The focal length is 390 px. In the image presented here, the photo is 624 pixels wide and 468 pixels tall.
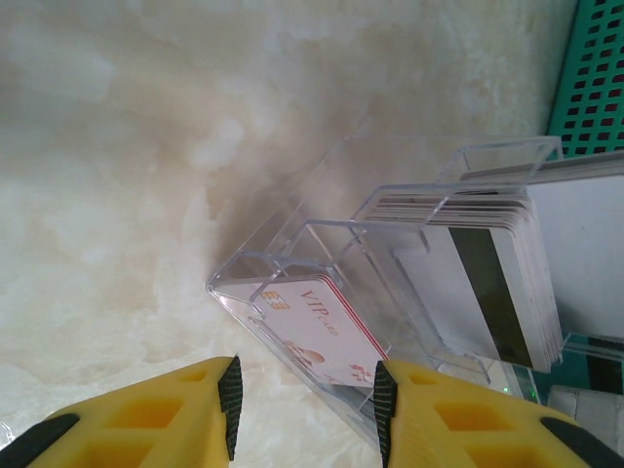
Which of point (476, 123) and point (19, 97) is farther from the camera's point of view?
point (476, 123)

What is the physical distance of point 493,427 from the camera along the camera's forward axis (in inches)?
2.64

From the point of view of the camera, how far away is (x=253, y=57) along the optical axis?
156 millimetres

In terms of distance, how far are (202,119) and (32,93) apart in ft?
0.179

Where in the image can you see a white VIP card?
(317, 327)

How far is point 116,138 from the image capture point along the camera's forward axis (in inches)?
5.20

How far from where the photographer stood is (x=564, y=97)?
0.316 meters

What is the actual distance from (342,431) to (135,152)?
20.6 centimetres

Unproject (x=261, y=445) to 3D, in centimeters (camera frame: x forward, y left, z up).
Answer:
(20.4, 2.3, -11.1)

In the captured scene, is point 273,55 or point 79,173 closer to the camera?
point 79,173

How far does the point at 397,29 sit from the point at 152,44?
130 millimetres

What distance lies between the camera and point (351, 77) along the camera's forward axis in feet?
0.621

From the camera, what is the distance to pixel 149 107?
13.6 cm

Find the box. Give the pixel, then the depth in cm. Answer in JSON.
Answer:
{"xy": [590, 68], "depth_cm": 30.0}

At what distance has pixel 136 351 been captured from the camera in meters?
0.152

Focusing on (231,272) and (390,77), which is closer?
(231,272)

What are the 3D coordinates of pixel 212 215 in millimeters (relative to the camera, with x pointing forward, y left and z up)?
(160, 39, 9)

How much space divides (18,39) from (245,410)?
175 mm

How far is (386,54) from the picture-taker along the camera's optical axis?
200 mm
